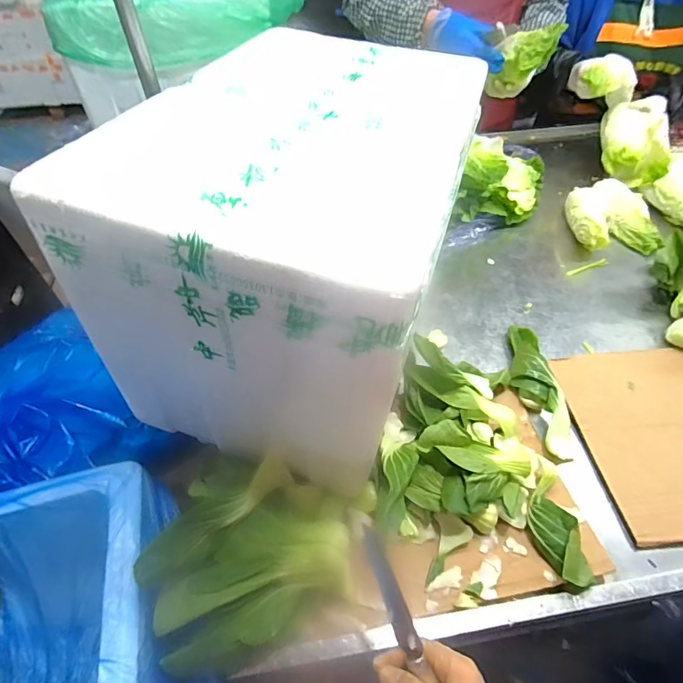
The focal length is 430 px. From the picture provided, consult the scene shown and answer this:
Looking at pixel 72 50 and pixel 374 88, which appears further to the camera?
pixel 72 50

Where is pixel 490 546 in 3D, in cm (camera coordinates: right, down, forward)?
(17.6, 24.2, 51.6)

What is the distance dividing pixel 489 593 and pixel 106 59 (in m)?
1.174

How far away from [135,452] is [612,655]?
110.0 cm

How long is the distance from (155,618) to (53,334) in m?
0.524

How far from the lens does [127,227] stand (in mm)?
322

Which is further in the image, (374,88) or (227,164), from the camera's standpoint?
(374,88)

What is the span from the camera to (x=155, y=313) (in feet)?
1.292

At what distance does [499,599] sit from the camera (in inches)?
19.08

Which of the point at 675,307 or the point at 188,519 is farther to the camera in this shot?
the point at 675,307

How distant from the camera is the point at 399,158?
423mm

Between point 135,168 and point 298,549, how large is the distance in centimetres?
40.4

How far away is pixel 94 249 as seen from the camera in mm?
352

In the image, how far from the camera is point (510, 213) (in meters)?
0.893

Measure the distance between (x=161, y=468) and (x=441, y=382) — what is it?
55.1 centimetres

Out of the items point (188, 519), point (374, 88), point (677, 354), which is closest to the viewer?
point (188, 519)

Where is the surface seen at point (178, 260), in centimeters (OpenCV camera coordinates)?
(-12.5, -6.2, 32.7)

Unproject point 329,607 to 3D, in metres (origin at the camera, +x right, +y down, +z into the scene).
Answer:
(-0.014, 0.293, 0.478)

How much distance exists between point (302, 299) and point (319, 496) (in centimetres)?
33.4

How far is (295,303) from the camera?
1.047 ft

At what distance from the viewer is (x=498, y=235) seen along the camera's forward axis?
2.928ft

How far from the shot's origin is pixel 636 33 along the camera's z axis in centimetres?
102.1

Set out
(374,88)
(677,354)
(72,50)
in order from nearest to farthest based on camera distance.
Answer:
(374,88), (677,354), (72,50)
